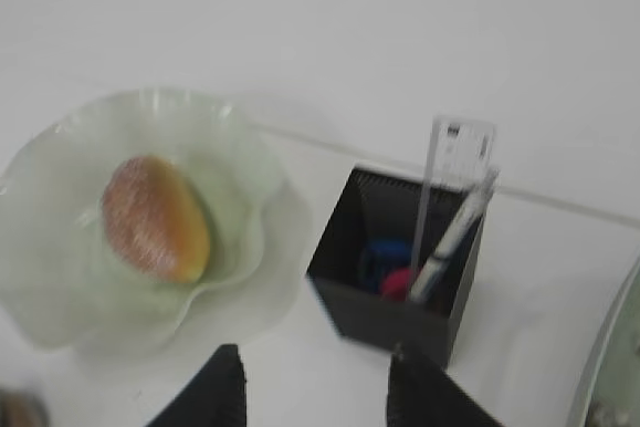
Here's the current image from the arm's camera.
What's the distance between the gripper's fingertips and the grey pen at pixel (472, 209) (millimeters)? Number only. 160
